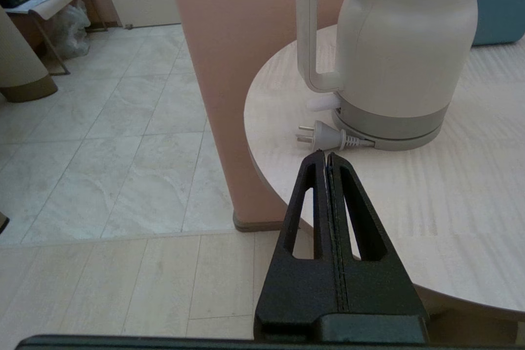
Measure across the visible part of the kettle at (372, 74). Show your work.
Actual size ≈ 16.6 cm
Edges: (300, 74), (460, 74)
Size in pixels = 460 − 300 = 160 px
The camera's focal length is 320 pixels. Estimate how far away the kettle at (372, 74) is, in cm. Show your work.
Distance from the camera = focal length × actual size ÷ size in pixels = 320 × 16.6 ÷ 160 = 33.2 cm
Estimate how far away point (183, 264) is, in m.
1.070
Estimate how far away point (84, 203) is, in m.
1.244
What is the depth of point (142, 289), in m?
1.023
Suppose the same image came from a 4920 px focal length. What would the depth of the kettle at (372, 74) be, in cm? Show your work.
Distance from the camera = focal length × actual size ÷ size in pixels = 4920 × 16.6 ÷ 160 = 510.4 cm
